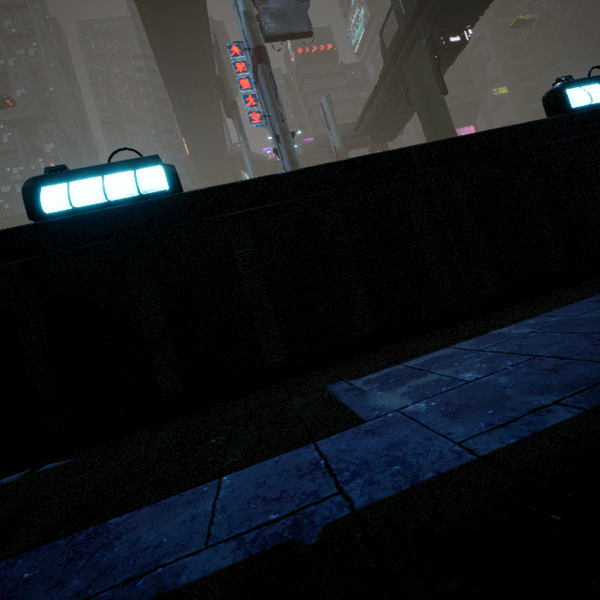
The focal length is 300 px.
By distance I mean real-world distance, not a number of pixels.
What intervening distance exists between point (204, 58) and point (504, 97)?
84052mm

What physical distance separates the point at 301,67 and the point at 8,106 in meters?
48.1

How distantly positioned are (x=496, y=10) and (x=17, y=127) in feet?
372

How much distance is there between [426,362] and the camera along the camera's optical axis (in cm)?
207

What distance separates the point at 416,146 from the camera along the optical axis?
131 inches

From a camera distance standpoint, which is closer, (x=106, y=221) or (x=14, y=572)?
(x=14, y=572)

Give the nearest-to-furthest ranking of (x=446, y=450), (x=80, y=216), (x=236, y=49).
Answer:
(x=446, y=450) → (x=80, y=216) → (x=236, y=49)

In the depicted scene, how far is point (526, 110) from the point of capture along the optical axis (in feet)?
250

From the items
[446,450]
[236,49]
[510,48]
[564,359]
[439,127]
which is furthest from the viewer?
[510,48]

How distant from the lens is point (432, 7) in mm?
19625

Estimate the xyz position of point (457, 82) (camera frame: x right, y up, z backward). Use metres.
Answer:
(33.29, 45.73, -63.22)

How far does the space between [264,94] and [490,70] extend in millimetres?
94216

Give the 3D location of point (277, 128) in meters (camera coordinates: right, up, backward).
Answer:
(-1.26, 9.81, -17.20)

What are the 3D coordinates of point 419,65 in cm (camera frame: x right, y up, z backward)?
(778, 1529, -1953)

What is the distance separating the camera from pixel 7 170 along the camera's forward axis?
1993 inches

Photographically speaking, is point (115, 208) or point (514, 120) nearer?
point (115, 208)

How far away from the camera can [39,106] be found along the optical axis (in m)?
55.1

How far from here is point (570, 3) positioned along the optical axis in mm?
78000

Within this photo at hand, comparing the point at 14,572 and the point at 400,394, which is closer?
the point at 14,572

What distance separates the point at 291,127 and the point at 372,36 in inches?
1441

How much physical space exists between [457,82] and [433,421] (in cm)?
8399

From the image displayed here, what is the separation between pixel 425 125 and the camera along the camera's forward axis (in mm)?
20562

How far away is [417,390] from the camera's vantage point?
5.21ft
